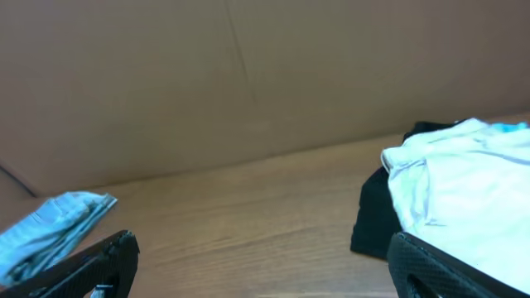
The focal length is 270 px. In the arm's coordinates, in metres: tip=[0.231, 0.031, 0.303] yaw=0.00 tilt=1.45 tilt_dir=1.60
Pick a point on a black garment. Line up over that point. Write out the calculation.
Black garment: at (378, 226)
Where the gripper would land: below the picture
Error right in the picture ≈ 0.110 m
Error up in the picture ≈ 0.244 m
Picture right, in the arm's axes = (cos(yaw), sin(yaw)) = (cos(0.00), sin(0.00)) = (1.000, 0.000)
Picture up, in the arm's axes = (-sin(yaw), cos(yaw)) = (0.000, 1.000)
Move = error right · picture right + error up · picture up = 0.110 · (1.000, 0.000) + 0.244 · (0.000, 1.000) = (0.110, 0.244) m
New position = tip + move = (0.231, 0.031) + (0.110, 0.244) = (0.341, 0.275) m
Length of the move = √(0.110² + 0.244²) = 0.268 m
Already lined up (within 0.02 m)? 0.268 ≥ 0.02, so no
